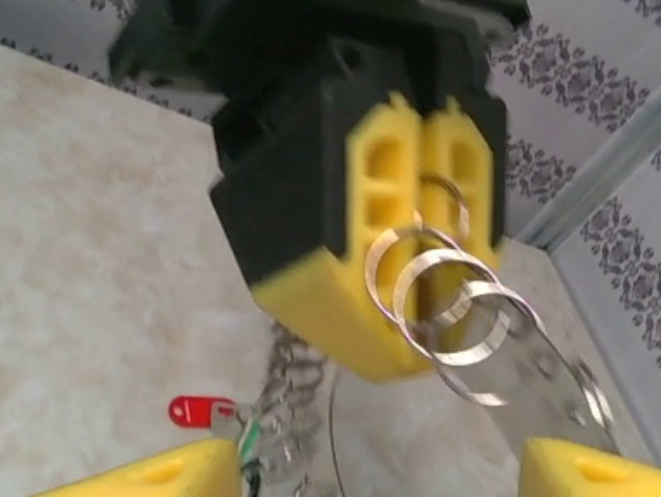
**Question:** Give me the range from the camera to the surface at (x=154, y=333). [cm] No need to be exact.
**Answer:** Roughly 47 cm.

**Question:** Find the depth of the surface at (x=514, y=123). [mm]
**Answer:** 813 mm.

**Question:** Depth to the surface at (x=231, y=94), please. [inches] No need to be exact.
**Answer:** 7 in, roughly.

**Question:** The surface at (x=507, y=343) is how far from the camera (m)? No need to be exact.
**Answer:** Maybe 0.14 m.

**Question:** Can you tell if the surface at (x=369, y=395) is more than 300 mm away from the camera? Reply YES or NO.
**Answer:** YES.

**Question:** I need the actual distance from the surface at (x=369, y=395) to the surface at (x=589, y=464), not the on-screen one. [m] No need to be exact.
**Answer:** Estimated: 0.46 m.

